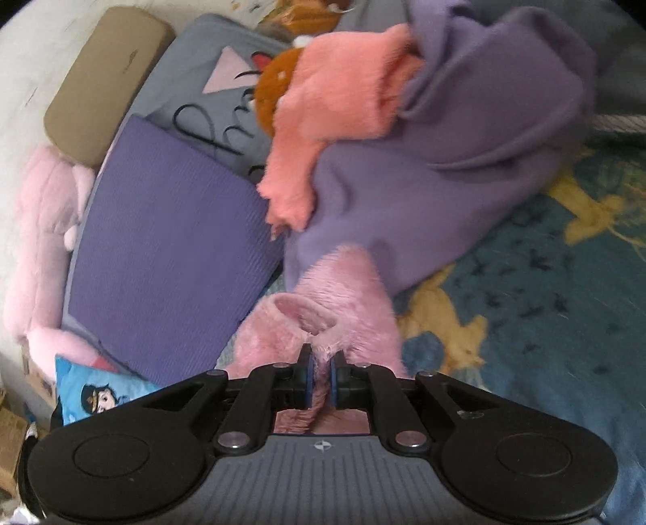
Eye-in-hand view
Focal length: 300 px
Operator: How far does the grey cushion @ column 218, row 81 lie from the point of view of this shot?
Robot: 43.8 centimeters.
Operator: Can you tell how far point column 560, row 152 is from the camera?
Robot: 14.0 centimeters.
Operator: The purple garment @ column 444, row 162 is how far from the camera?
Robot: 19.1 centimeters.
